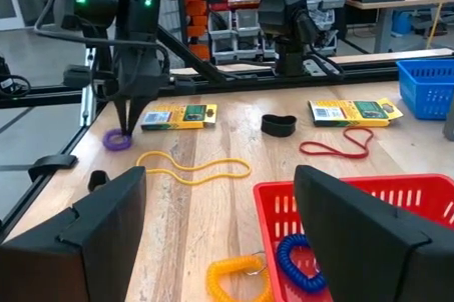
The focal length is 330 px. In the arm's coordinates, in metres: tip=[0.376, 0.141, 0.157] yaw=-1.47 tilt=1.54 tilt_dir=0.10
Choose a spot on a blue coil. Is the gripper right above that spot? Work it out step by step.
Blue coil: pixel (296, 261)
Going straight down, the gripper lands: below the picture
Gap right in the picture ≈ 0.057 m
Gap up in the picture ≈ 0.105 m
Picture right, in the arm's axes = (cos(yaw), sin(yaw)) = (cos(-1.47), sin(-1.47)) = (0.101, -0.995)
Picture up, in the arm's axes = (-sin(yaw), cos(yaw)) = (0.995, 0.101)
Move = gap right * picture right + gap up * picture up = 0.057 * (0.101, -0.995) + 0.105 * (0.995, 0.101) = (0.110, -0.046) m
New position = tip + move = (0.376, 0.141) + (0.110, -0.046) = (0.486, 0.095) m
Length of the move = sqrt(0.110^2 + (-0.046)^2) = 0.119 m
Lined up (within 0.02 m)? 0.119 >= 0.02, so no
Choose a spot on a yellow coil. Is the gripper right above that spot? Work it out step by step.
Yellow coil: pixel (236, 275)
Going straight down, the gripper lands: below the picture
Gap right in the picture ≈ 0.007 m
Gap up in the picture ≈ 0.099 m
Picture right, in the arm's axes = (cos(yaw), sin(yaw)) = (cos(-1.47), sin(-1.47)) = (0.101, -0.995)
Picture up, in the arm's axes = (-sin(yaw), cos(yaw)) = (0.995, 0.101)
Move = gap right * picture right + gap up * picture up = 0.007 * (0.101, -0.995) + 0.099 * (0.995, 0.101) = (0.099, 0.003) m
New position = tip + move = (0.376, 0.141) + (0.099, 0.003) = (0.475, 0.144) m
Length of the move = sqrt(0.099^2 + 0.003^2) = 0.099 m
Lined up (within 0.02 m)? 0.099 >= 0.02, so no
